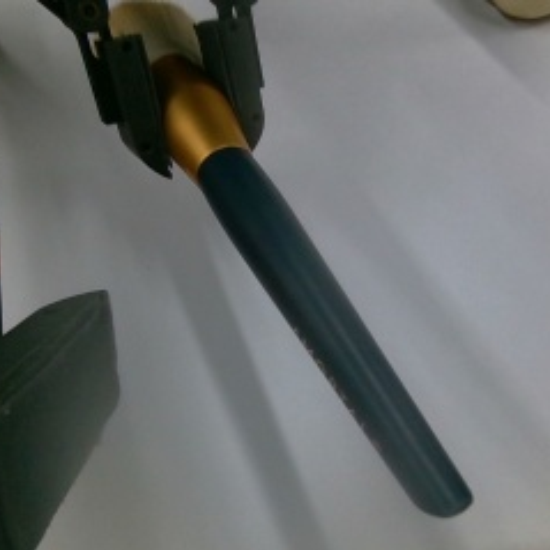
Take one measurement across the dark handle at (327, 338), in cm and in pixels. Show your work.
Physical size ≈ 1.4 cm
Opposite edges: (309, 351), (359, 318)
Size in pixels = √((359 - 309)² + (351 - 318)²) = 60 px
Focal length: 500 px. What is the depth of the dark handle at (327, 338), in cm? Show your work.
Distance from the camera = focal length × physical size / size in pixels = 500 × 1.4 / 60 = 11.7 cm
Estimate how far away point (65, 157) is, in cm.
26.1
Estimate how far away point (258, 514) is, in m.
0.168
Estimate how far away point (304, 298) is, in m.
0.115
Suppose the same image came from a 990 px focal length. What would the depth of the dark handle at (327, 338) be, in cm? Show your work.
Distance from the camera = focal length × physical size / size in pixels = 990 × 1.4 / 60 = 23.1 cm
